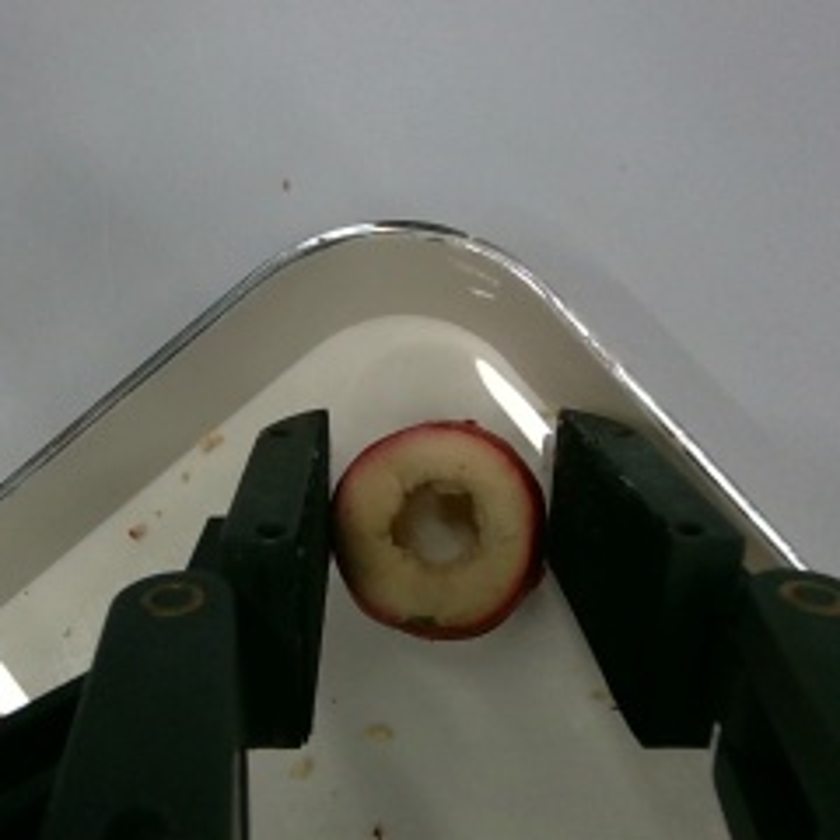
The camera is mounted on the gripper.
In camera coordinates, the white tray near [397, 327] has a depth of 0.122 m.
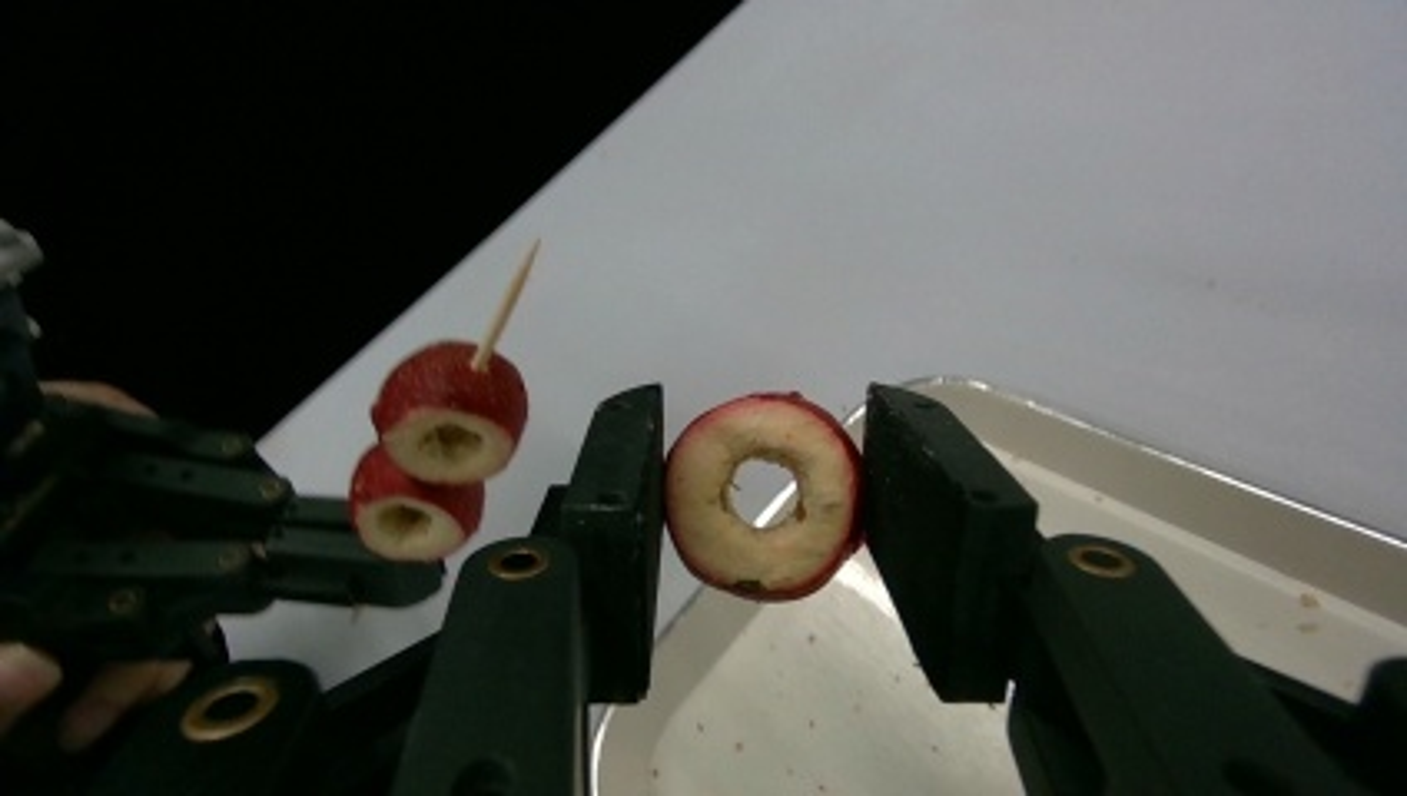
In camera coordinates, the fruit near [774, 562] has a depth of 0.082 m.
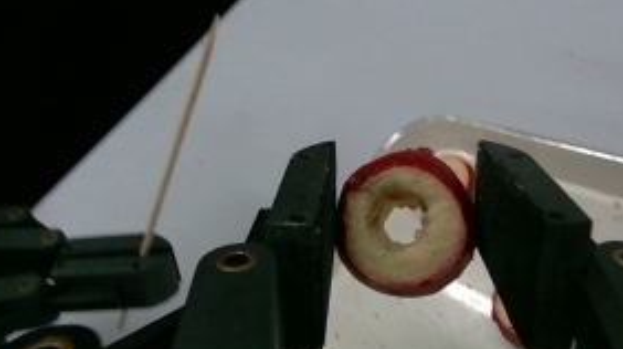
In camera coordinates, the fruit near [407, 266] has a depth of 0.080 m.
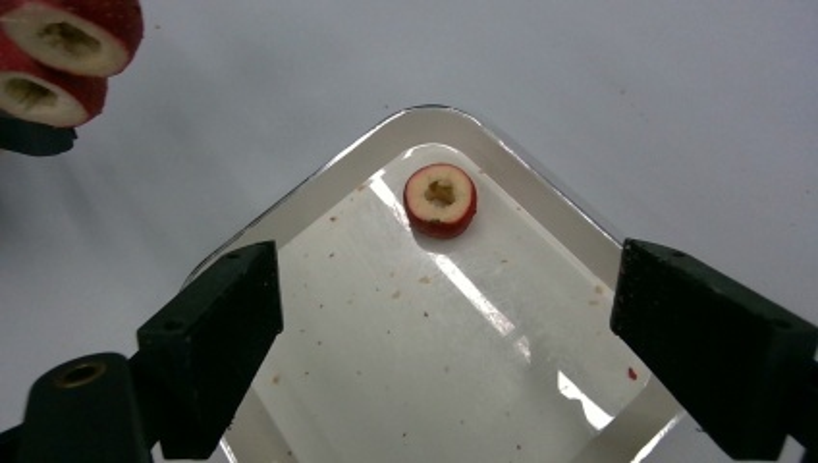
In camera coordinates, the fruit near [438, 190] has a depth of 0.167 m.
